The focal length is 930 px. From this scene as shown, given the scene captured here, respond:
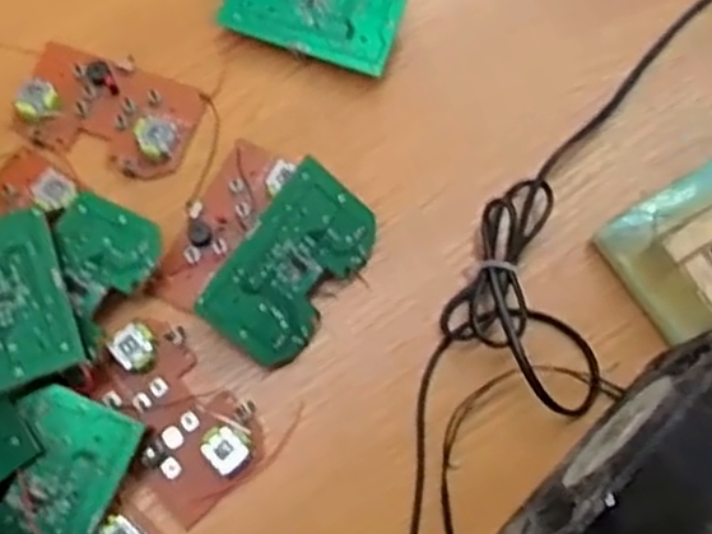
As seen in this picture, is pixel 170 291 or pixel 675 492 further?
pixel 170 291

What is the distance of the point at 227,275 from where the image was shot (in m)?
0.428

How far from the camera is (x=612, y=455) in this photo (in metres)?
0.355

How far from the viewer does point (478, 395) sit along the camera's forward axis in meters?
0.440

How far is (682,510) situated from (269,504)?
7.44 inches

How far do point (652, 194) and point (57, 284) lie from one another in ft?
0.969

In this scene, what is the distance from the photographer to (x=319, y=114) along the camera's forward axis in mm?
485

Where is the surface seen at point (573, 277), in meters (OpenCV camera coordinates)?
(0.109, 0.005, 0.465)

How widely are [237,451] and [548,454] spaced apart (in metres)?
0.142

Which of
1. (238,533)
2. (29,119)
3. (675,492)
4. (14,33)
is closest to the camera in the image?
(675,492)

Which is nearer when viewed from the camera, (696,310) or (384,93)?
(696,310)

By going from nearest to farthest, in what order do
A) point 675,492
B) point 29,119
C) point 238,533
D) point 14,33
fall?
1. point 675,492
2. point 238,533
3. point 29,119
4. point 14,33

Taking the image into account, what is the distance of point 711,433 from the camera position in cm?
32.3

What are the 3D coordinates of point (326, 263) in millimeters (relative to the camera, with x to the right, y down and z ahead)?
(-14, -2, 449)

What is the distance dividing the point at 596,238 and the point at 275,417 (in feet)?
0.593

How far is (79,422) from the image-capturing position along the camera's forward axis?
0.412m

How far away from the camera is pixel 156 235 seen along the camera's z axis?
17.53 inches

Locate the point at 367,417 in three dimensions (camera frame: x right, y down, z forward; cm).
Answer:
(0.5, 7.1, 44.1)

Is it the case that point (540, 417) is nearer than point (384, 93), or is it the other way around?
point (540, 417)

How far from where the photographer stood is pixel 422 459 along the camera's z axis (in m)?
0.434

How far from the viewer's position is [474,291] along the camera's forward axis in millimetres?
450

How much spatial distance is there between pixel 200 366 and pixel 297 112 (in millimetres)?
141

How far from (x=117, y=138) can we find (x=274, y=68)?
0.089 m
